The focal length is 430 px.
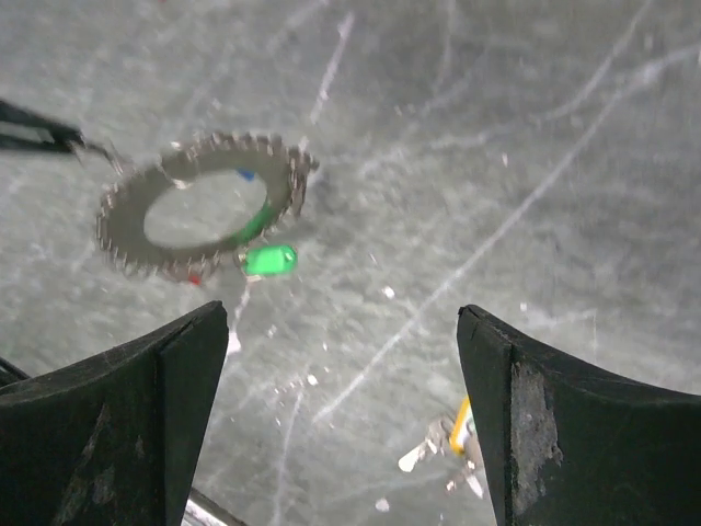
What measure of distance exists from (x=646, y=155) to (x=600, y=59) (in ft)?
0.250

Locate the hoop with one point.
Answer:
(197,208)

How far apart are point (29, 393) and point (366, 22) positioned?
0.370 m

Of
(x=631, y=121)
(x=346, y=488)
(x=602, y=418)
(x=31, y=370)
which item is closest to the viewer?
(x=602, y=418)

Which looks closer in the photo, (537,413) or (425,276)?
(537,413)

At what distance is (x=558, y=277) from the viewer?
300 millimetres

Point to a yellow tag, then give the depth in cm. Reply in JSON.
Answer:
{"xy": [462, 433], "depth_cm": 30.4}

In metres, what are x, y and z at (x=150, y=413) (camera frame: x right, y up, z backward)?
(-0.046, -0.034, -0.094)

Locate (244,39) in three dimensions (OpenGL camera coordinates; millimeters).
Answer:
(-105, 203, -395)

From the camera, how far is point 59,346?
1.411 feet

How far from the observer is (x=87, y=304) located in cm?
42.4

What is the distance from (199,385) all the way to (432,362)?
225 mm

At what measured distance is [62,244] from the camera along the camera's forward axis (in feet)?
1.443

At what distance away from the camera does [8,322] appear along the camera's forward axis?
454mm

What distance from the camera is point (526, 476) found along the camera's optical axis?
0.092 metres

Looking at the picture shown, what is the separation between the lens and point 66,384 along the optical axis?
3.09 inches

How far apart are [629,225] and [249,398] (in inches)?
12.51

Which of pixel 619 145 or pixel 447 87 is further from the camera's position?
pixel 447 87

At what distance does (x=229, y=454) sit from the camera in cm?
36.3
